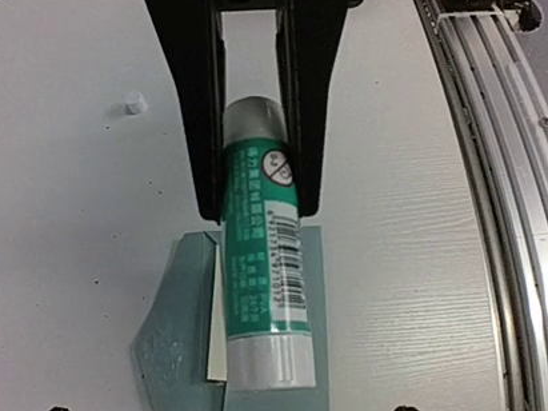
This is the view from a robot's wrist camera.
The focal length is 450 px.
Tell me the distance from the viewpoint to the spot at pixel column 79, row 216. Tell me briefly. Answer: 0.45 m.
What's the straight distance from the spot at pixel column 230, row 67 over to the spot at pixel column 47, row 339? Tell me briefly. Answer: About 0.36 m.
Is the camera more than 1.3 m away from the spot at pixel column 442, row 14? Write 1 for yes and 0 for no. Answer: 0
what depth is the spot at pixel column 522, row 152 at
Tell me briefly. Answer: Depth: 0.42 m.
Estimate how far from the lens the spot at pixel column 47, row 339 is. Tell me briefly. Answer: 0.40 m from the camera.
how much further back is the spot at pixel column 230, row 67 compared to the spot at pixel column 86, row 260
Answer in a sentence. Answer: The spot at pixel column 230, row 67 is 0.09 m farther back.
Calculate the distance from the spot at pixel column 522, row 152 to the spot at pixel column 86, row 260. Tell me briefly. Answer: Just about 0.46 m.
